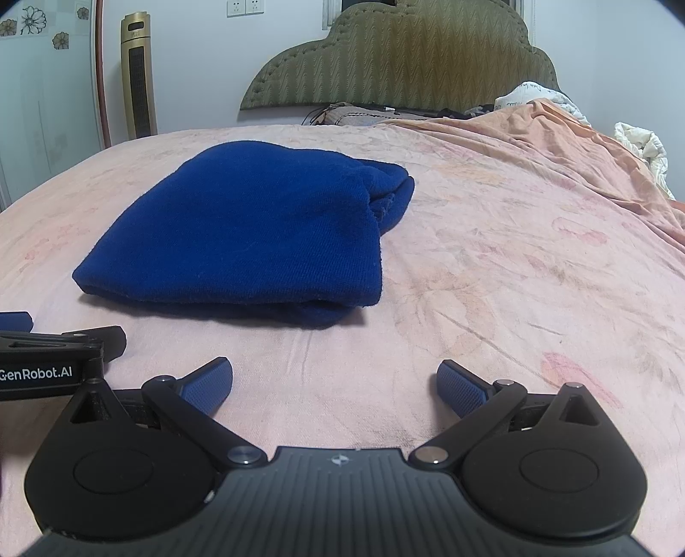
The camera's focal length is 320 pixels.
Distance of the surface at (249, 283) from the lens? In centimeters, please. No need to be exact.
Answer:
About 17 cm.
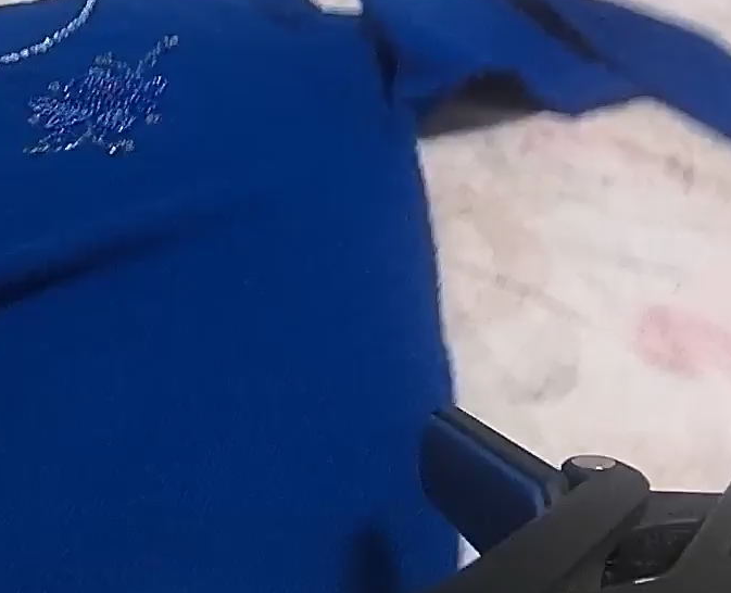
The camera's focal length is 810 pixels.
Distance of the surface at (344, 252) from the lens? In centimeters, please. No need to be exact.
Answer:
About 25 cm.
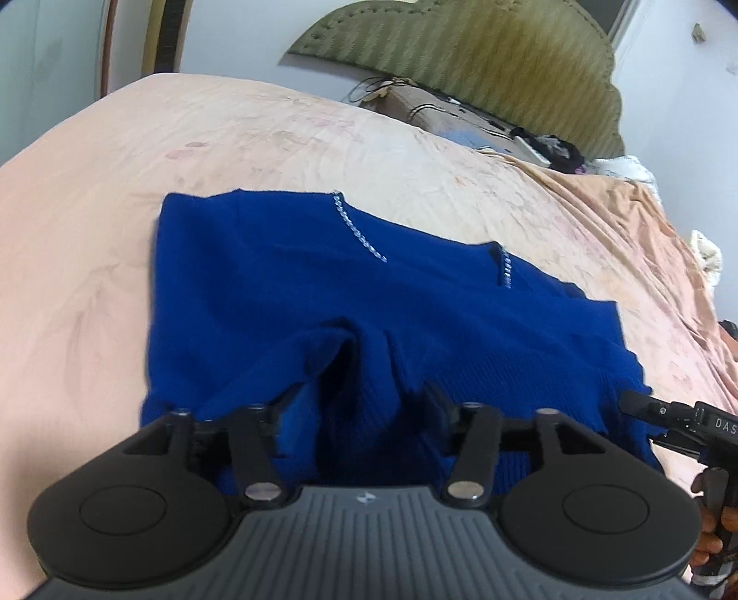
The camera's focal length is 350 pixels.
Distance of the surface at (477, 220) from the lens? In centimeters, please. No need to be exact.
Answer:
About 40 cm.
